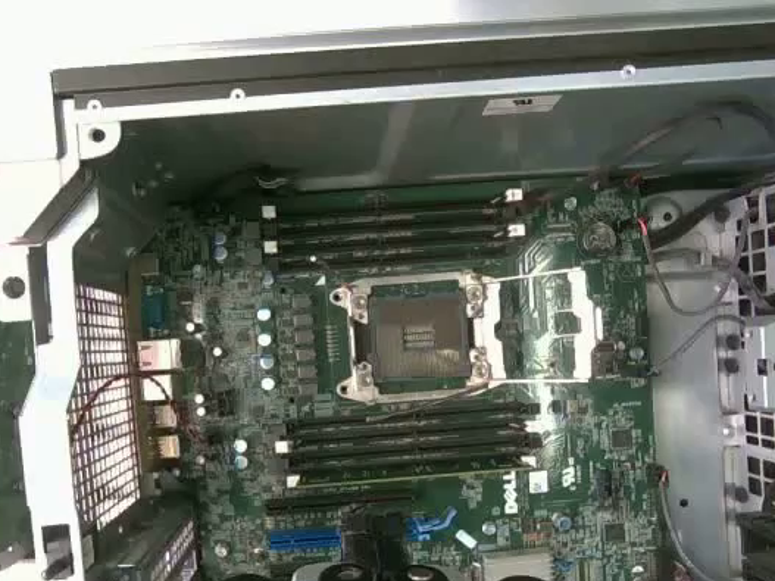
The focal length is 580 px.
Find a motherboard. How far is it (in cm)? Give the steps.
Position in the image: (424, 353)
Edges: (148, 423), (650, 395)
Apparent size = sqrt((650 - 148)**2 + (423 - 395)**2) = 503 px
Real size ~ 30.4 cm
Distance from the camera = focal length * real size / apparent size = 580 * 30.4 / 503 = 35.1 cm
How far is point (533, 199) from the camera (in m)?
0.339
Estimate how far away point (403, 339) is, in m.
0.350
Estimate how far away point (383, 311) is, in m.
0.349
